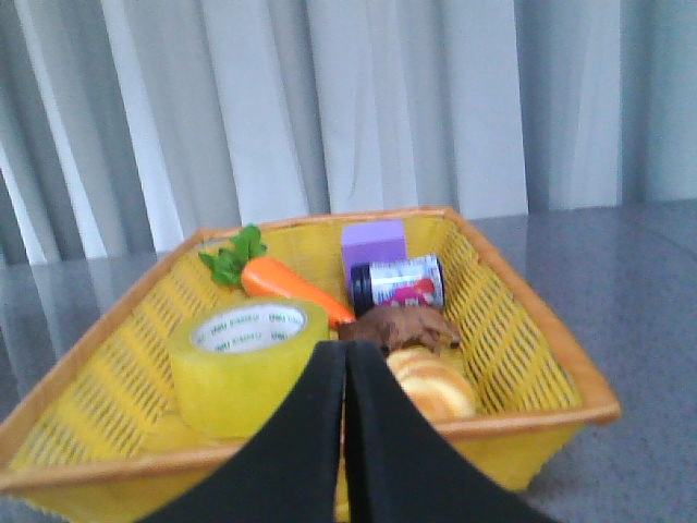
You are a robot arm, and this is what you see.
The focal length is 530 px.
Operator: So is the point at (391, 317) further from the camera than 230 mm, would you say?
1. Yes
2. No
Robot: 1
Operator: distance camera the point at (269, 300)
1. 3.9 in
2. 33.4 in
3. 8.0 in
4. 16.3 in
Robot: 4
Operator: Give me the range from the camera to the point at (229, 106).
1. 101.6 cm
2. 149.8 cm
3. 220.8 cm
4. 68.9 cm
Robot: 4
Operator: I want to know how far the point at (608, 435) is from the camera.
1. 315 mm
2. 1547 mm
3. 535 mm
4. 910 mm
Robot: 1
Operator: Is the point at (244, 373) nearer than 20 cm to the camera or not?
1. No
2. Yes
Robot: 1
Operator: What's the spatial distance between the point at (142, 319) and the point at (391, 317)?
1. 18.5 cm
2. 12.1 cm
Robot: 1
